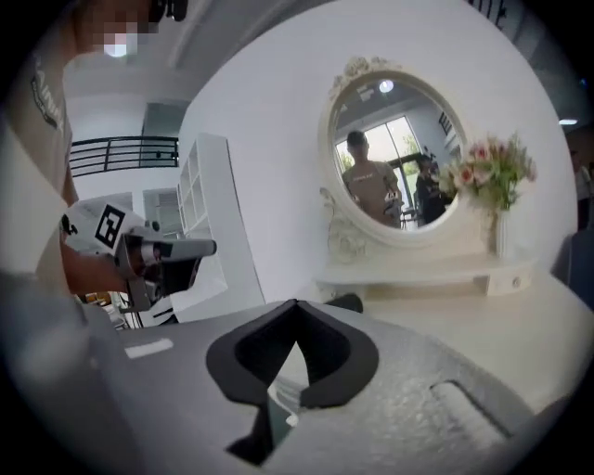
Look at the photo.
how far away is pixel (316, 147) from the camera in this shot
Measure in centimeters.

Roughly 52.1 centimeters from the viewpoint.

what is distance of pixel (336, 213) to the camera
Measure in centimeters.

51.9 centimeters or so.

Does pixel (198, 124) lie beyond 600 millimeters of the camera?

Yes

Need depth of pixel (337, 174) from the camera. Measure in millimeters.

About 485 millimeters.

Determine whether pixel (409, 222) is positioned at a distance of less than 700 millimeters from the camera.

Yes

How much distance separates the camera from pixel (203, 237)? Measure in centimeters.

I'd say 133.9 centimeters.

